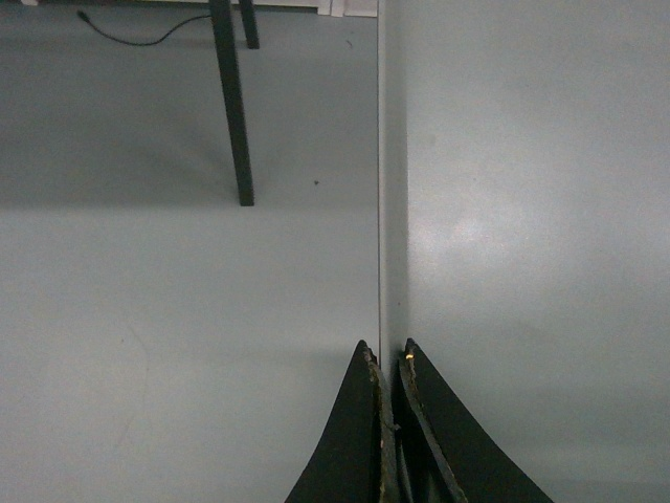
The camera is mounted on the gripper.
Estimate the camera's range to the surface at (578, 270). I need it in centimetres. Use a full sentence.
In this image, the depth of the surface at (578, 270) is roughly 11.3 cm.

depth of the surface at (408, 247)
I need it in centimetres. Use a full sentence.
The surface at (408, 247) has a depth from the camera of 11.7 cm.

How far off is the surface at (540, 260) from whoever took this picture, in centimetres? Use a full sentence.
The surface at (540, 260) lies at roughly 11.3 cm from the camera.

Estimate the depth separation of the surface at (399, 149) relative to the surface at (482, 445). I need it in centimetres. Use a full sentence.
Measured from the camera, the surface at (399, 149) sits behind the surface at (482, 445) by 5.8 cm.

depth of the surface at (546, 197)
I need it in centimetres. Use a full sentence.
The distance between the lens and the surface at (546, 197) is 11.6 cm.

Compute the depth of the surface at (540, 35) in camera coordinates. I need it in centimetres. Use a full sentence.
The depth of the surface at (540, 35) is 13.3 cm.

